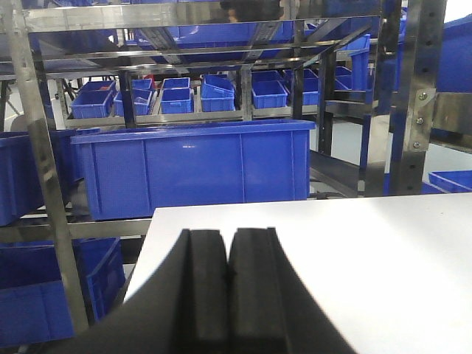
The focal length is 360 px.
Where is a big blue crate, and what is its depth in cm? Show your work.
Location: (192, 169)
Edges: (84, 177), (309, 161)
Span in the image = √((309 − 84)² + (177 − 161)²) = 226 px
Real span ≈ 44.8 cm
Depth = focal length × real span / span in the image = 360 × 44.8 / 226 = 71.4 cm
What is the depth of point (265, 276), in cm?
8.8
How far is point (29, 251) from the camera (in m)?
1.301
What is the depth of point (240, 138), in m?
0.708
